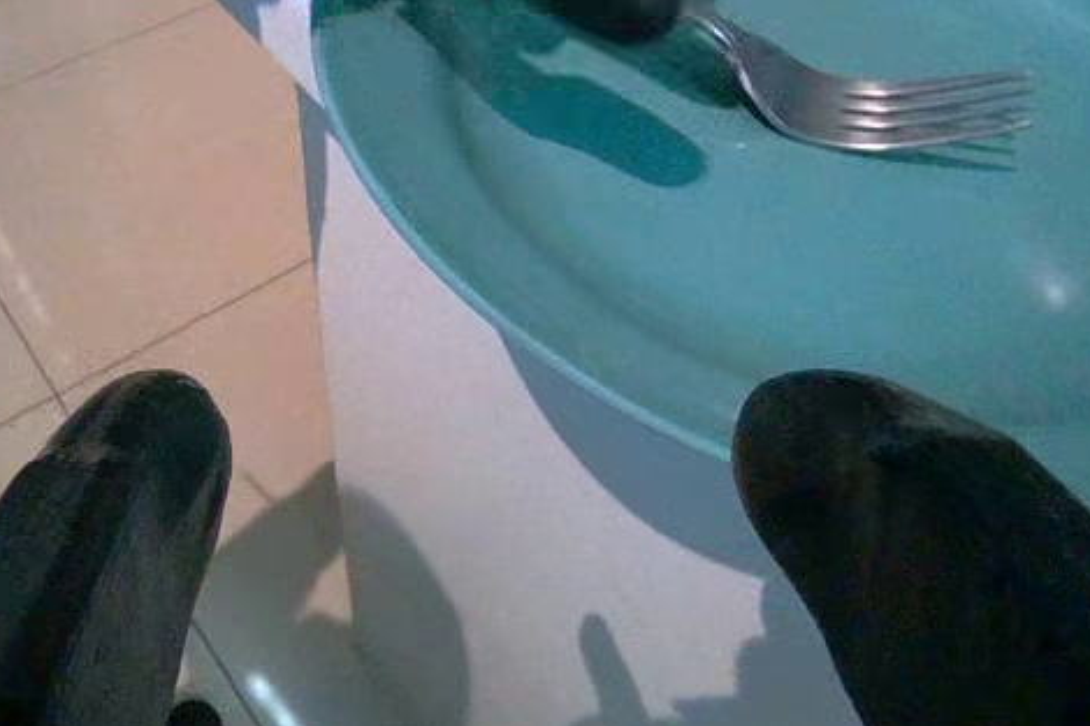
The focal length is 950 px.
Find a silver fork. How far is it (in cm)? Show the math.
Pixel: (868, 117)
Edges: (731, 66), (1014, 129)
Size in pixels = √((1014 - 731)² + (129 - 66)²) = 290 px
Physical size ≈ 5.9 cm
Depth = focal length × physical size / size in pixels = 950 × 5.9 / 290 = 19.3 cm
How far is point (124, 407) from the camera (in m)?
0.091
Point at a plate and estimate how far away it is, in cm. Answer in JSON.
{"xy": [682, 256], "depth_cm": 17.7}
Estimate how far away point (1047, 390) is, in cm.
15.4
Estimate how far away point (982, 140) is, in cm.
19.7
